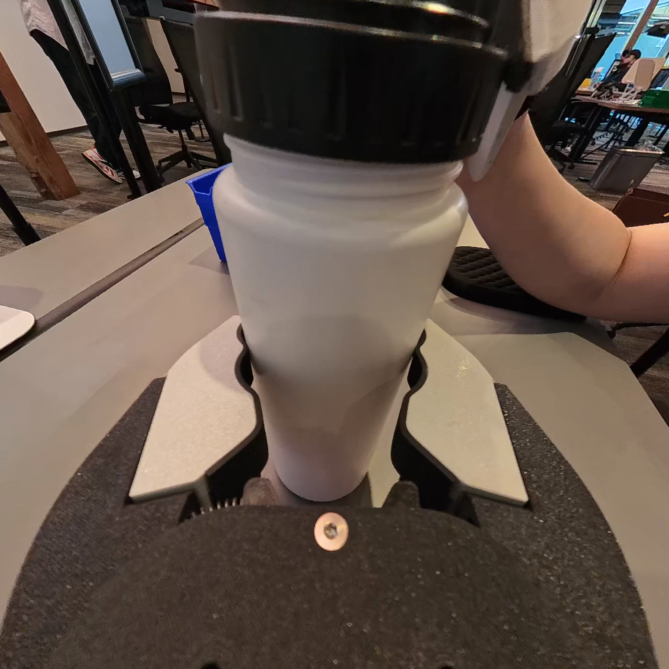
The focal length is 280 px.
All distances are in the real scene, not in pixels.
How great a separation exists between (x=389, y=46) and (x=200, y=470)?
3.32 inches

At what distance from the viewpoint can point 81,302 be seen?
315mm

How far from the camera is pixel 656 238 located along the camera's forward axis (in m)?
0.233

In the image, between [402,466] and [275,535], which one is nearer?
[275,535]

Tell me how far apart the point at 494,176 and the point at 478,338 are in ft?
0.524

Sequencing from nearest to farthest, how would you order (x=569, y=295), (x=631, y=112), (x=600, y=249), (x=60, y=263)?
1. (x=600, y=249)
2. (x=569, y=295)
3. (x=60, y=263)
4. (x=631, y=112)

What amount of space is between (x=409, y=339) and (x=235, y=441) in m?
0.059

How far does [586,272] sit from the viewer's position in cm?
24.3

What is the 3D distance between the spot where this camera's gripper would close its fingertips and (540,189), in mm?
196

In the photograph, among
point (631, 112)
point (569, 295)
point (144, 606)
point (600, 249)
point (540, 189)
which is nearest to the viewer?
point (144, 606)

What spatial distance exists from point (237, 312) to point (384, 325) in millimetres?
271

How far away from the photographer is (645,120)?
3090 millimetres

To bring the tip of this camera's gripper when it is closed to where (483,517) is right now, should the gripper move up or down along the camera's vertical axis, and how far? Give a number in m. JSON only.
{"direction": "down", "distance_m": 0.044}

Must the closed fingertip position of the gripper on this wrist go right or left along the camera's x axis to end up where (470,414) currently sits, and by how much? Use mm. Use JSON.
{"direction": "right", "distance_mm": 39}

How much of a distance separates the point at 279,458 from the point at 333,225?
5.10 inches

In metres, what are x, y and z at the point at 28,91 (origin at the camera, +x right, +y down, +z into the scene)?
(-3.434, -2.730, 3.152)

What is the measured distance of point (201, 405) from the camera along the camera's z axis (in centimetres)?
7.8

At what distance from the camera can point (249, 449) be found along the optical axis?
69 mm

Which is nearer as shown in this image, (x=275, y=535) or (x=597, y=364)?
(x=275, y=535)

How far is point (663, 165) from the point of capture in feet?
13.227

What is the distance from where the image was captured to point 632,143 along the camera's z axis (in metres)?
3.293

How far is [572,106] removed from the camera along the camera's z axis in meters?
3.637

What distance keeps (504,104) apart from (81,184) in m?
3.617

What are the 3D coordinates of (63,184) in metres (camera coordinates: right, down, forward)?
(-2.160, -1.199, 2.238)

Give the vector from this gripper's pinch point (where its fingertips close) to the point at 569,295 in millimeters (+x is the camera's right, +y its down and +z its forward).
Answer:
(224, -29, 122)

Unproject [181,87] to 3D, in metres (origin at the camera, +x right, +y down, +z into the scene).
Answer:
(-2.446, -3.940, 4.473)
